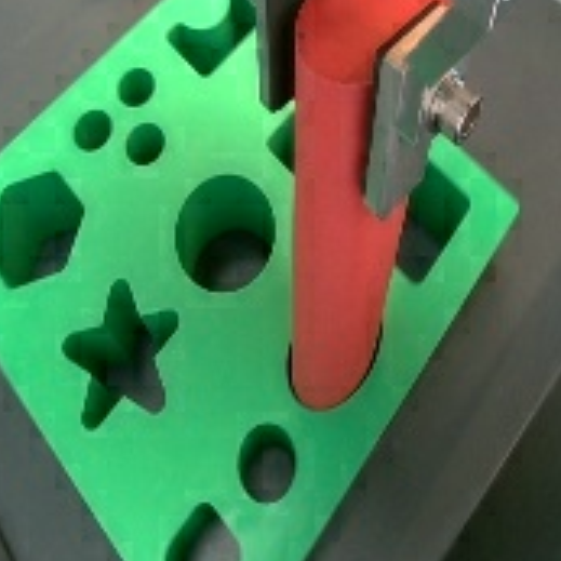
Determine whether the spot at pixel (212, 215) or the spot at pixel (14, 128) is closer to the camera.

The spot at pixel (212, 215).

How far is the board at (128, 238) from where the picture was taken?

26.9 cm.

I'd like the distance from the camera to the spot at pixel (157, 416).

24.2 cm.

